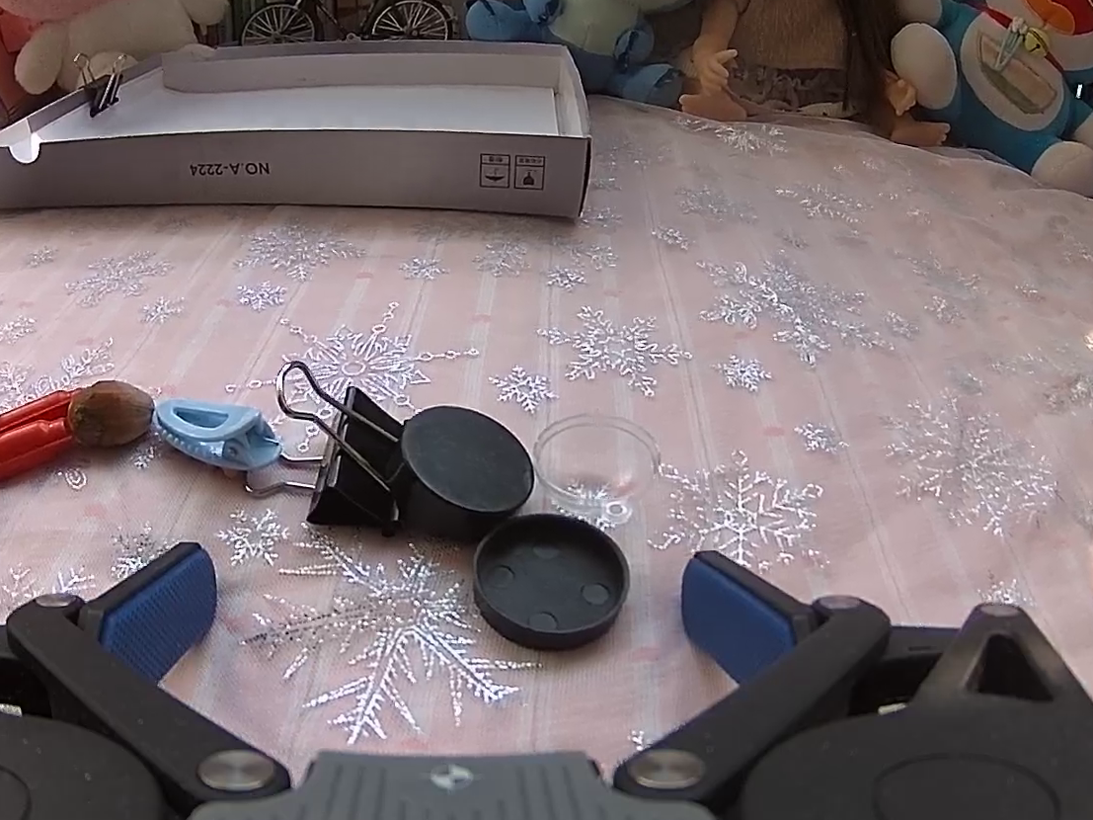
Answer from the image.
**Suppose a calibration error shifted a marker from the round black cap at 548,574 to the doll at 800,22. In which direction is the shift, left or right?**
Right.

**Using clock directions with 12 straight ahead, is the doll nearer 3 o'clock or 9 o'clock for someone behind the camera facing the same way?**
3 o'clock.

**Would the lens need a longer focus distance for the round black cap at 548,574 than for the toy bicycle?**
No.

